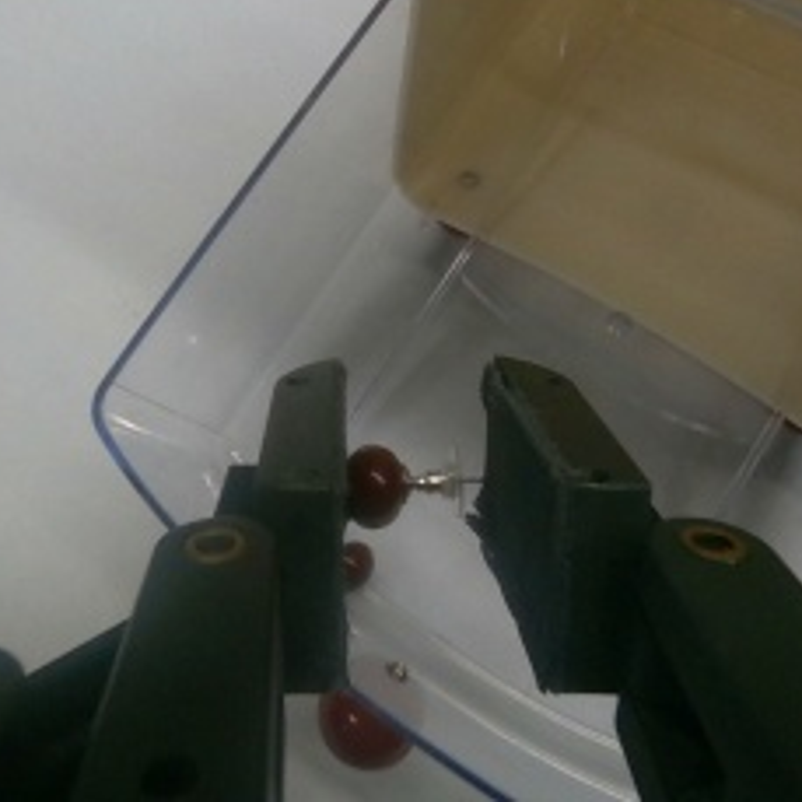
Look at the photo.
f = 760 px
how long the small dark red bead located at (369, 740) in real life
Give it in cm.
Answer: 1.5 cm
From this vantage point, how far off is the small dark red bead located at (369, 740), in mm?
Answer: 122 mm
